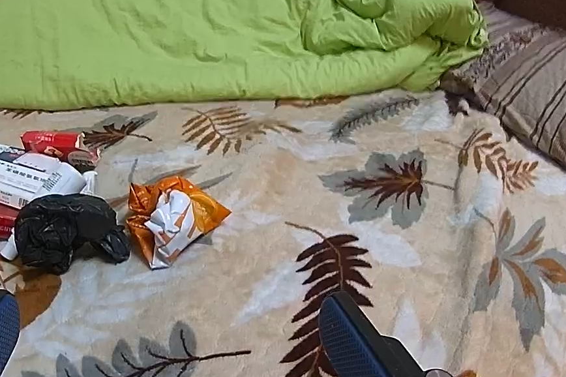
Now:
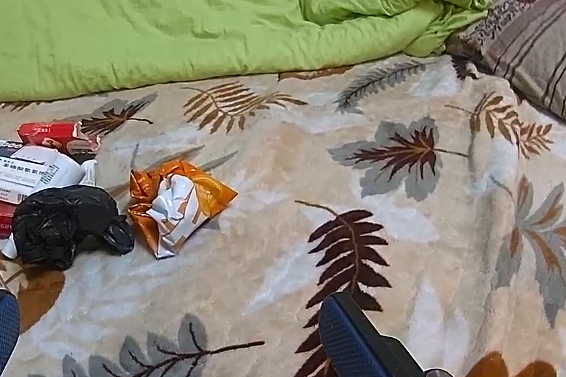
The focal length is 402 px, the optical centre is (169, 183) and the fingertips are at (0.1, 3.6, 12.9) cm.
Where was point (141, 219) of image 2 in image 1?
[138, 230]
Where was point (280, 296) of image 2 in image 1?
[267, 309]
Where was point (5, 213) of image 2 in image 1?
[6, 216]
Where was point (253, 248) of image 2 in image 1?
[244, 263]
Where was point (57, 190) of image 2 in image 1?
[60, 197]
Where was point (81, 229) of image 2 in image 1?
[80, 235]
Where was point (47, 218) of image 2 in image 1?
[48, 223]
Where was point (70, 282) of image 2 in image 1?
[66, 286]
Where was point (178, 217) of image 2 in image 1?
[174, 230]
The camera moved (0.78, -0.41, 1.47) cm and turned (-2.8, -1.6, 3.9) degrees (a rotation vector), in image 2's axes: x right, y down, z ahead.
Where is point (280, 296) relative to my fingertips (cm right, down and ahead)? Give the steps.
Same point in image 1: (267, 309)
Lens distortion: too large to triangulate
Estimated depth ≈ 24.2 cm
Right of the camera ≈ 7.0 cm
Down from the camera ≈ 7.2 cm
From the fingertips = (right, down, depth) - fingertips = (7.0, 7.2, 24.2) - (0.1, 3.6, 12.9) = (6.9, 3.6, 11.3) cm
Between the fingers? no
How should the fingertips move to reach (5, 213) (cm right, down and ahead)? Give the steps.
Same point in image 1: (6, 216)
Lens distortion: small
Without the rotation = (6, 216) rotated by (2.8, 1.6, -3.9) degrees = (21, 207)
Shift in x = 21 - 5 = 16 px
Pixels from centre = 21 - 169 = -148 px
Depth = (focal length * move right - pixels from centre * move ahead) / shift = (402 * 0.78 - (-148) * 1.47) / 16 = (313.56 - (-217.56)) / 16 = 531.12 / 16 = 33.2 cm
Right of the camera ≈ -14.5 cm
Down from the camera ≈ 2.7 cm
From the fingertips = (right, down, depth) - fingertips = (-14.5, 2.7, 33.2) - (0.1, 3.6, 12.9) = (-14.6, -0.9, 20.3) cm
Between the fingers? no
